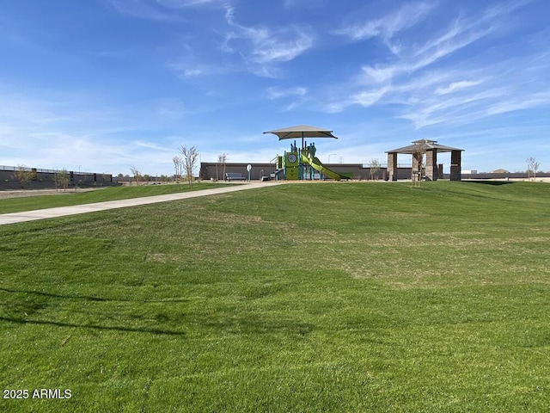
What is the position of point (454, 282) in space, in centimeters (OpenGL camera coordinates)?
(312, -133, -590)

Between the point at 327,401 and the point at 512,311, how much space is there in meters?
3.39

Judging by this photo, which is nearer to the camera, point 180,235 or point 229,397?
point 229,397

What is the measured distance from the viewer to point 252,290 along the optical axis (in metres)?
5.21

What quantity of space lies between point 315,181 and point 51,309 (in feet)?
87.3

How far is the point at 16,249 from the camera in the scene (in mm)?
5797

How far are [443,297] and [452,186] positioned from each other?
2612cm

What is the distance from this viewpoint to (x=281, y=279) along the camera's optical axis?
5.79 metres

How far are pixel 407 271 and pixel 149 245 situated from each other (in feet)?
17.2

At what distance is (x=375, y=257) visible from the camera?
7598mm

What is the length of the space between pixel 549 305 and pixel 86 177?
79.1 m

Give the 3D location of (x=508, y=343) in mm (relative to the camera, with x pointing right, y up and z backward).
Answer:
(2529, -1486, -3670)

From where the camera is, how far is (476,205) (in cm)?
1911

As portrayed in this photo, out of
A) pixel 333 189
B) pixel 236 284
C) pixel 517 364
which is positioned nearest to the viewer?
pixel 517 364

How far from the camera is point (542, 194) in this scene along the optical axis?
27.6 meters

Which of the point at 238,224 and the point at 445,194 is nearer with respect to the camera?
the point at 238,224

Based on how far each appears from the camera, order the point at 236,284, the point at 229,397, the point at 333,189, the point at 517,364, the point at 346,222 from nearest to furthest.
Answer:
the point at 229,397, the point at 517,364, the point at 236,284, the point at 346,222, the point at 333,189

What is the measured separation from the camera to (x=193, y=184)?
1092 inches

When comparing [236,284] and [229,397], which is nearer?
[229,397]

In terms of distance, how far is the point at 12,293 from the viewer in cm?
440

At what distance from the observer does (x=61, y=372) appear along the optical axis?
3.04 metres

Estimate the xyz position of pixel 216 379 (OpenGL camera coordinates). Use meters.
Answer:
(-0.51, -1.51, -2.96)

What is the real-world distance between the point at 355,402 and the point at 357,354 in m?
0.76
